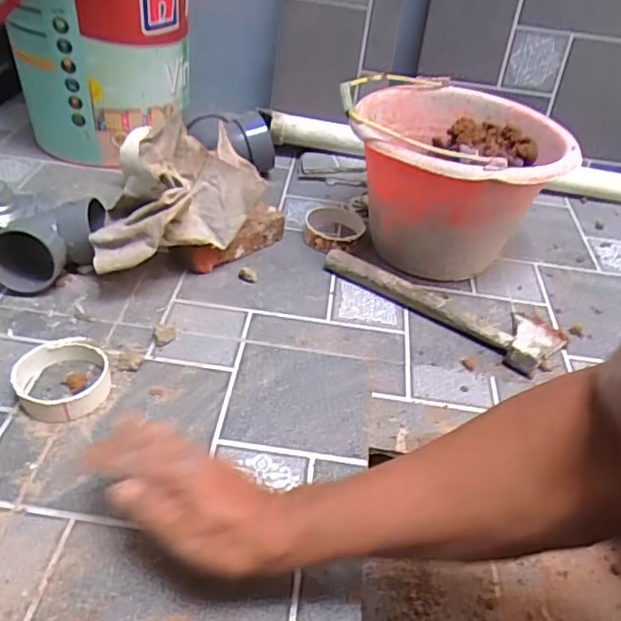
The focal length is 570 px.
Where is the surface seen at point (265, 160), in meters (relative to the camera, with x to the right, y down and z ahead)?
(-0.077, -0.260, 0.991)

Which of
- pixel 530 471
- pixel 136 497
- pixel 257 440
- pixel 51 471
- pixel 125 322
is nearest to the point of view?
pixel 530 471

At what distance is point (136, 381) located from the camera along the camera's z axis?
24.34 inches

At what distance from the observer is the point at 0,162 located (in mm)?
947

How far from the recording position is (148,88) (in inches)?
35.05

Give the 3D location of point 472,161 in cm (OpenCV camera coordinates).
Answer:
(19.3, -17.8, 68.2)

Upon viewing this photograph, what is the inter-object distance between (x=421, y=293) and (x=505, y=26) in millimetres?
868

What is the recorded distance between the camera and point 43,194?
0.882m

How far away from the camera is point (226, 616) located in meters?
0.448

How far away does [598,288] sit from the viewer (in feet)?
2.804

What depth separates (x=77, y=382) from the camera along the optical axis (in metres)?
0.602

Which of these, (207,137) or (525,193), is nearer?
(525,193)

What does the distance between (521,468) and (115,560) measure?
0.332 metres

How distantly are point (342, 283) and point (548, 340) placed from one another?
273 mm

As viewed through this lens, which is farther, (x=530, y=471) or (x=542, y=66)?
(x=542, y=66)

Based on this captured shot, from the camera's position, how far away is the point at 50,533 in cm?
48.2

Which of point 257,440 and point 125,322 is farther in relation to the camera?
point 125,322

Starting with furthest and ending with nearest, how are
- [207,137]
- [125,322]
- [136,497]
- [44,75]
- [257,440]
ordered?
[207,137] > [44,75] > [125,322] > [257,440] > [136,497]

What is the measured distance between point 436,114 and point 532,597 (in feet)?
2.209

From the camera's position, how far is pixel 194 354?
2.141 feet

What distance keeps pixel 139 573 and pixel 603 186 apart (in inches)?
40.34

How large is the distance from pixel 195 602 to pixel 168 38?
82.1cm

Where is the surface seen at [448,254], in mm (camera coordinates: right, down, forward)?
(185, -76, 770)
